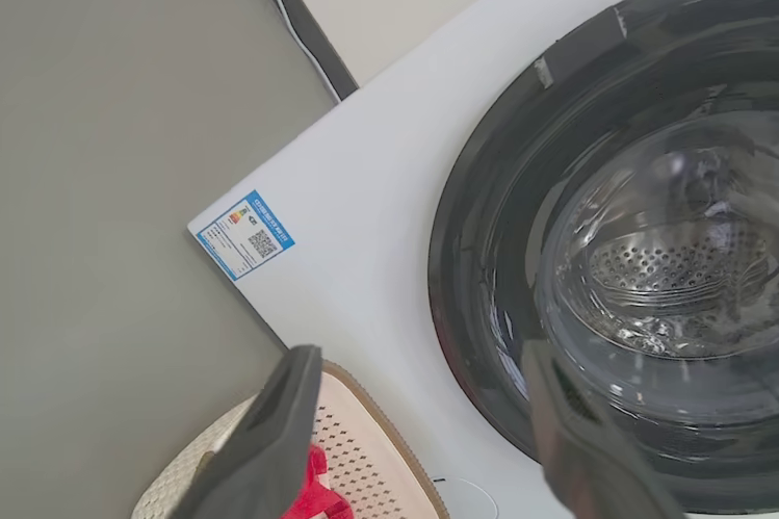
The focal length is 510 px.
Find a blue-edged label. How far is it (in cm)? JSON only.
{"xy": [243, 238], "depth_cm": 52.9}
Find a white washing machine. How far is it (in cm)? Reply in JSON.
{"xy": [719, 165], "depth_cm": 40.5}
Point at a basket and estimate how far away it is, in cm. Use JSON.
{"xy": [377, 475], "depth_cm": 55.9}
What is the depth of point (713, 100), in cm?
36.1
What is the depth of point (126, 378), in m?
0.454
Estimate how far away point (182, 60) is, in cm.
66.5
